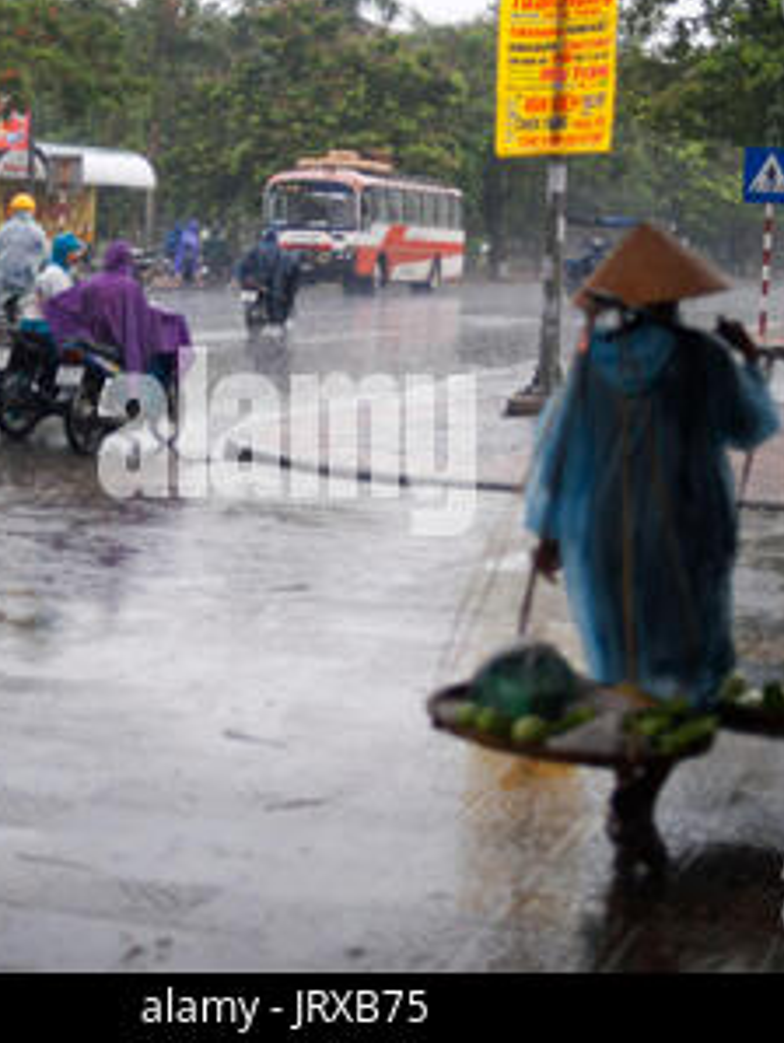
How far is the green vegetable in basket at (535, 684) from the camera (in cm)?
519.5
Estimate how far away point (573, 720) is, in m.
5.117
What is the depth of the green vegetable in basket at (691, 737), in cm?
505.9
